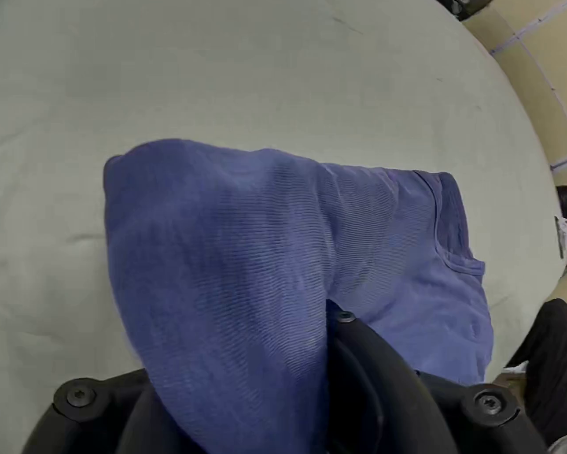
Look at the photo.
estimated depth of the point at column 397, row 80 (inches) ... 9.3
depth to the point at column 252, row 16 (inches) ... 6.7
the point at column 472, row 75 depth value (inches) ... 16.3
d(the point at column 356, row 358, the point at column 124, row 137) (inches) ... 5.9
the point at column 279, row 91 distance from viewpoint (inches) ... 6.5
the point at column 356, row 358 distance from lens (inches) ... 2.6
the point at column 268, row 87 depth from viewpoint (inches) ... 6.4
